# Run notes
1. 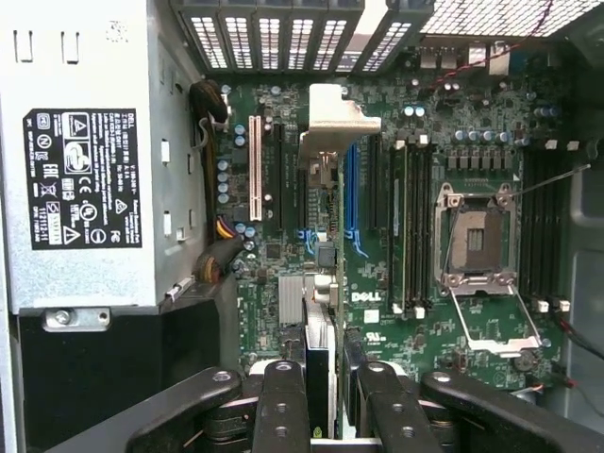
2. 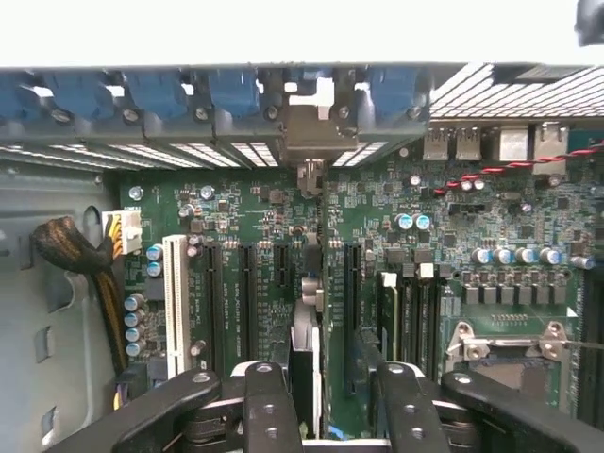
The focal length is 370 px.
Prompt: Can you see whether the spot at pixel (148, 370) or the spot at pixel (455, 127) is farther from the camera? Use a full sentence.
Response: Of the spot at pixel (148, 370) and the spot at pixel (455, 127), the more distant from the viewpoint is the spot at pixel (148, 370).

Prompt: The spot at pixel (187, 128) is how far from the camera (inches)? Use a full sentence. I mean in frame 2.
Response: From where the picture was taken, the spot at pixel (187, 128) is about 4.2 in away.

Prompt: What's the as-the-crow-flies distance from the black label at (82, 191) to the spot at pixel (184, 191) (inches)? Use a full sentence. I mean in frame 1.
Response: The black label at (82, 191) and the spot at pixel (184, 191) sit about 3.0 in from each other.

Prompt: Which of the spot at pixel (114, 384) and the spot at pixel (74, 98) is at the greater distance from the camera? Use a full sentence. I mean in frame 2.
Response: Between the spot at pixel (74, 98) and the spot at pixel (114, 384), the one that lies farther from the camera is the spot at pixel (114, 384).

